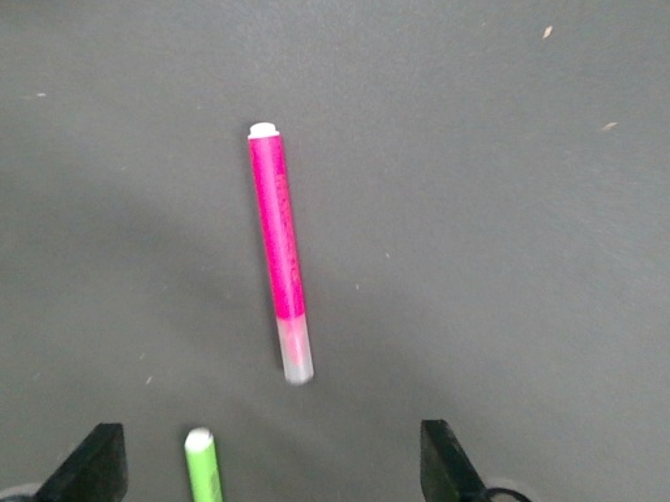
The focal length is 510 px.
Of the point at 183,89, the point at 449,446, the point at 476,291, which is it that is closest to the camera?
the point at 449,446

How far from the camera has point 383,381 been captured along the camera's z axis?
11.01 inches

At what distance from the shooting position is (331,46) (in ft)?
0.803

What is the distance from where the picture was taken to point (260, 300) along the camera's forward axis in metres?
0.270

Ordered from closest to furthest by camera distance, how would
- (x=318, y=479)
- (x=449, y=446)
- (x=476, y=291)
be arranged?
(x=449, y=446), (x=476, y=291), (x=318, y=479)

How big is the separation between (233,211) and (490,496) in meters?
0.189

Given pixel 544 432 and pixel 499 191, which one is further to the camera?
pixel 544 432

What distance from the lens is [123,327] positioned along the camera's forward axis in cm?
27.1

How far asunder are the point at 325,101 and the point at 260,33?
45 mm

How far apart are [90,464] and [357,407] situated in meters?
0.179

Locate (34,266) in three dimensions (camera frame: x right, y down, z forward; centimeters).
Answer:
(-16.3, 0.8, 26.4)

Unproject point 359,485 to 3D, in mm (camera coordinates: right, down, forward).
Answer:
(14, 137, 292)

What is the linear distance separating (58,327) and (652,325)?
32.2 centimetres

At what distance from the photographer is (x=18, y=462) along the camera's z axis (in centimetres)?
28.7

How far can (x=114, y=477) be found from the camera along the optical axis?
13.8 cm

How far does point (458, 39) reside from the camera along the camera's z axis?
245 mm

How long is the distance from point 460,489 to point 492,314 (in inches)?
6.62

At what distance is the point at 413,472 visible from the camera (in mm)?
291

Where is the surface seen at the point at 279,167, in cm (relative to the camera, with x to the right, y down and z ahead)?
(-2.7, -4.0, 24.5)

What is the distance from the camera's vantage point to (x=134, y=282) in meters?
0.266

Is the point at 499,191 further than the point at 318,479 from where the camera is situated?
No

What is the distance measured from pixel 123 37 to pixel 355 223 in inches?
5.76

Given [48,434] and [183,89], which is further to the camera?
[48,434]
